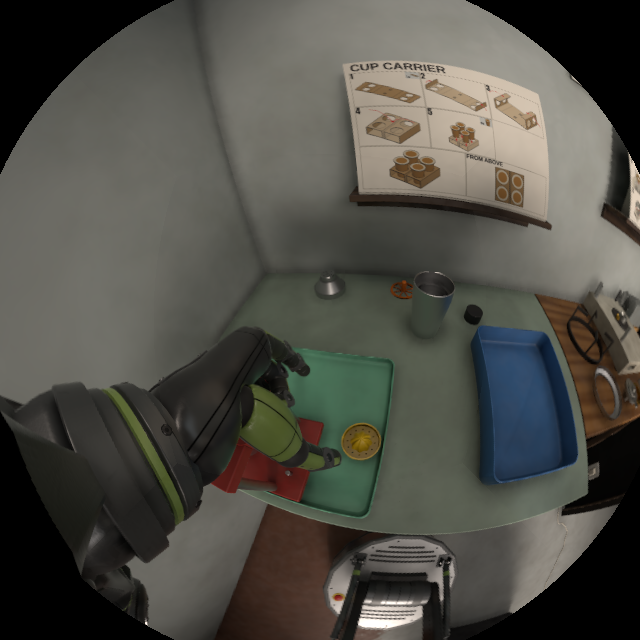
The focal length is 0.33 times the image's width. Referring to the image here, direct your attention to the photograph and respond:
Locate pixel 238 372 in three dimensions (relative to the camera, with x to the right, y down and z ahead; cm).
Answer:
(-3.8, 2.5, 9.2)

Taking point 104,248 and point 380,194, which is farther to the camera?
point 380,194

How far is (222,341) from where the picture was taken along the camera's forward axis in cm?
11.1

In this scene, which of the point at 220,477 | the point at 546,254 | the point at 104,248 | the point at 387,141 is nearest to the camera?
the point at 220,477

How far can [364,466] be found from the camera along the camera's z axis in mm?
261

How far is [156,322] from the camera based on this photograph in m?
0.336

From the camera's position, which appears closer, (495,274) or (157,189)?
(157,189)

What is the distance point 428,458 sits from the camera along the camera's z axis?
0.816ft

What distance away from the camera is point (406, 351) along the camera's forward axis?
0.399 meters

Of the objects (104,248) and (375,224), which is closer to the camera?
(104,248)

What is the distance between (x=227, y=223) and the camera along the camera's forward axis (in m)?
0.496

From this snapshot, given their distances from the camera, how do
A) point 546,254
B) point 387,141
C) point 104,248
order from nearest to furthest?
point 104,248 → point 387,141 → point 546,254

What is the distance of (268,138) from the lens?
0.378 metres

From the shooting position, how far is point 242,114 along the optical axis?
0.329 meters

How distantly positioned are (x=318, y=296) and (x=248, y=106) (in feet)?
1.828

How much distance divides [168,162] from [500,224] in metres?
0.784

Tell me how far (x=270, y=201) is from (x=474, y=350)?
0.616 metres

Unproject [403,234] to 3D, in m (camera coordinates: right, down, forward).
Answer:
(0.214, -0.220, 0.485)

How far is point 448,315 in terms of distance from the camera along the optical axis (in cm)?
44.2

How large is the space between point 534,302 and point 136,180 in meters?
1.026

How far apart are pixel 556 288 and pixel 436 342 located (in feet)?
1.824

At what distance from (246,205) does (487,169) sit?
2.007 ft

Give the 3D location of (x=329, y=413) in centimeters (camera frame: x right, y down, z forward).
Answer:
(1.6, 15.8, 33.5)
